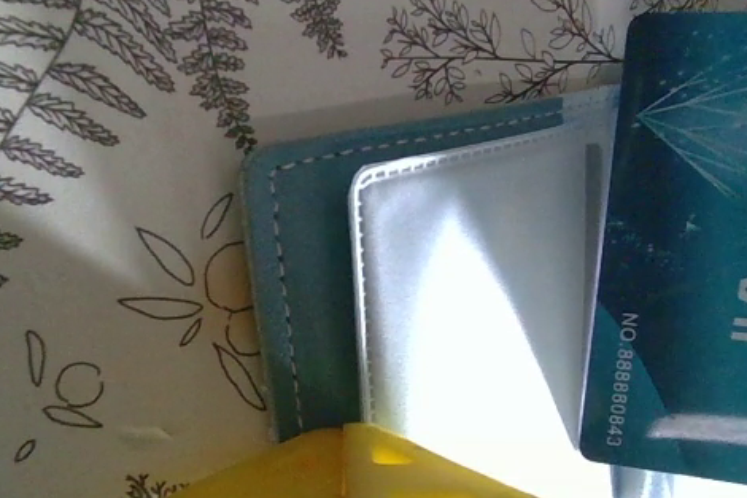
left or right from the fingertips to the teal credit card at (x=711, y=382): Right
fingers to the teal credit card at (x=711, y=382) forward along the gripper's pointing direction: 16 millimetres
